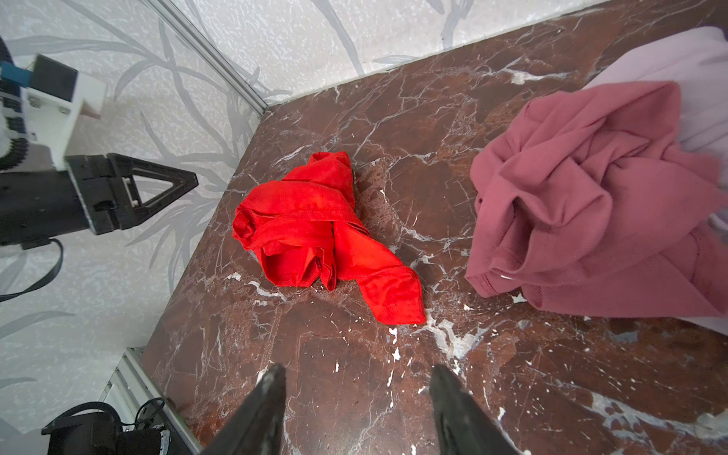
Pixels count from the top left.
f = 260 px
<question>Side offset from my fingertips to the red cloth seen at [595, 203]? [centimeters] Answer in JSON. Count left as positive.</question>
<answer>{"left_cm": -17.6}</answer>
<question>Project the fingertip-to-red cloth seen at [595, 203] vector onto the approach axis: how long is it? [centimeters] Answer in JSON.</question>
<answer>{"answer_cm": 10.8}</answer>
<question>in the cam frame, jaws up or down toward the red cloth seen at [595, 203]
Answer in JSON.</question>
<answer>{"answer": "up"}</answer>
